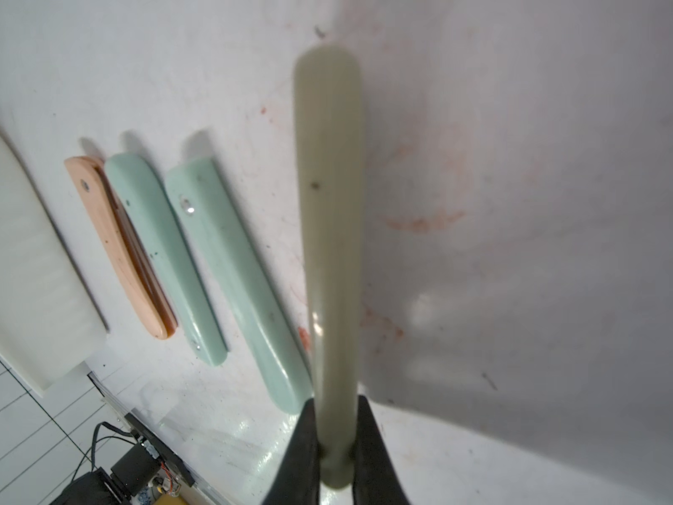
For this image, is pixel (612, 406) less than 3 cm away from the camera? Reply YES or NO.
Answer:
NO
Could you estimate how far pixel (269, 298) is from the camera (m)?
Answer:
0.098 m
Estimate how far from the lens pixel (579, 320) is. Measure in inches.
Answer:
2.1 in
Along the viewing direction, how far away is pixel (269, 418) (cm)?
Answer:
15.3 cm
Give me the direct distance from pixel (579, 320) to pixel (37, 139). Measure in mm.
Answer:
249 mm
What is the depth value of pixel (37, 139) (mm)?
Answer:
158 mm
